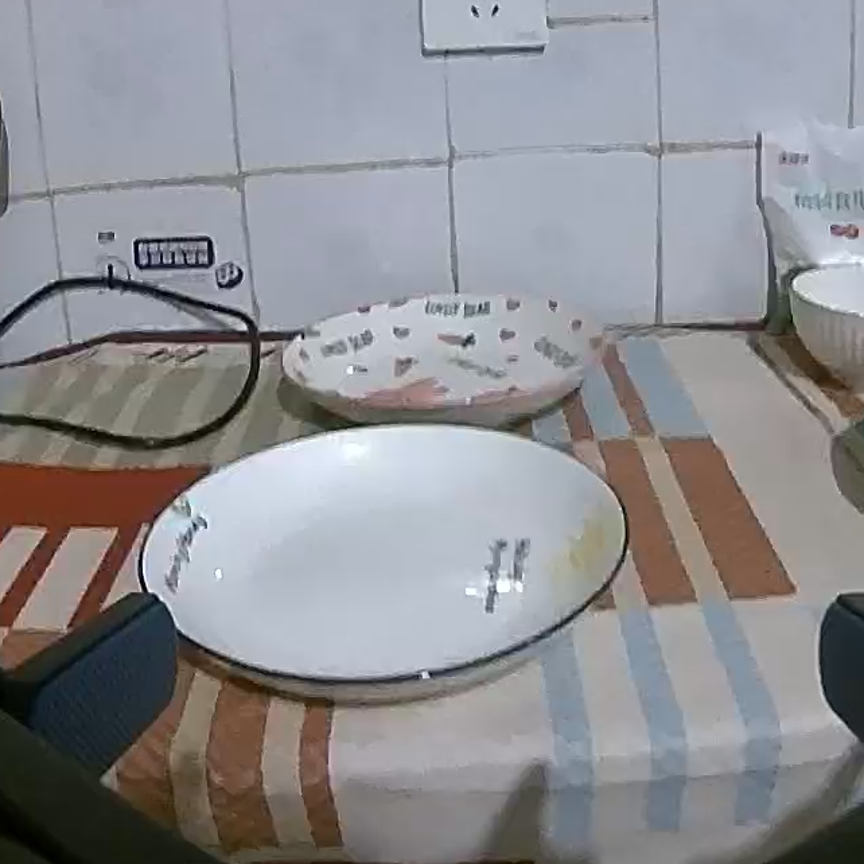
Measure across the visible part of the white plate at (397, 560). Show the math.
Physical size ≈ 19.6 cm
Edges: (147, 589), (624, 537)
Size in the image = sqrt((624 - 147)^2 + (589 - 537)^2) = 480 px
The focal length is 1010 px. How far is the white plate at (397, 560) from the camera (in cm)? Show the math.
Depth = focal length * physical size / size in the image = 1010 * 19.6 / 480 = 41.2 cm
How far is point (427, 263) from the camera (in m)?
0.739
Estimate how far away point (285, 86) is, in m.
0.689
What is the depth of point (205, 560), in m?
0.423
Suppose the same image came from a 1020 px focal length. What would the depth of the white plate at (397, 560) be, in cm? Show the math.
Depth = focal length * physical size / size in the image = 1020 * 19.6 / 480 = 41.6 cm
